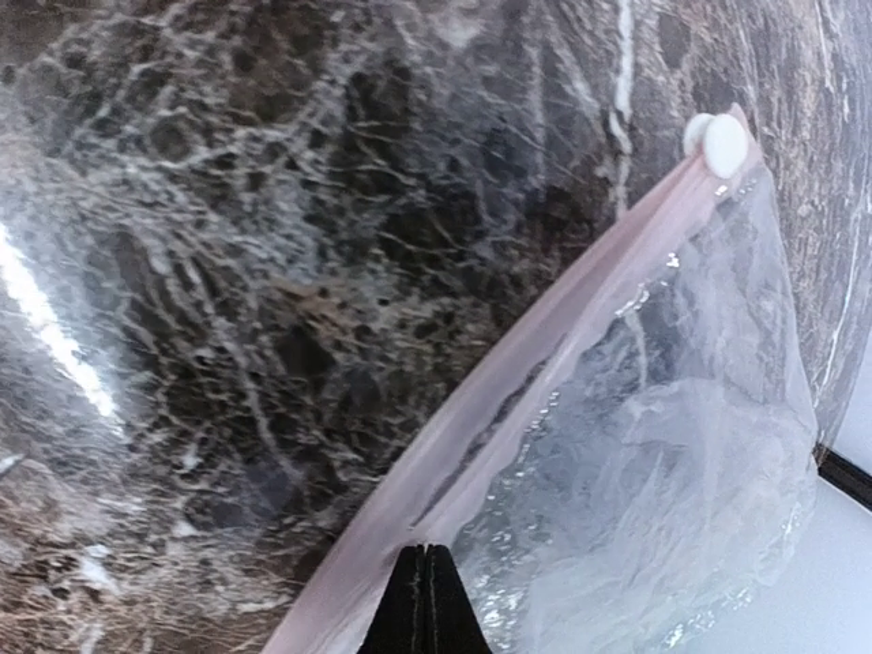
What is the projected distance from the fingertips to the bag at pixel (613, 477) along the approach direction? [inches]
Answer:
about 2.0 in
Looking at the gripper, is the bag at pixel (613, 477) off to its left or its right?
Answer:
right
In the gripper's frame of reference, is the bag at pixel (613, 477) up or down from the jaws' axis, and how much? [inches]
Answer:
down: 1.0 in
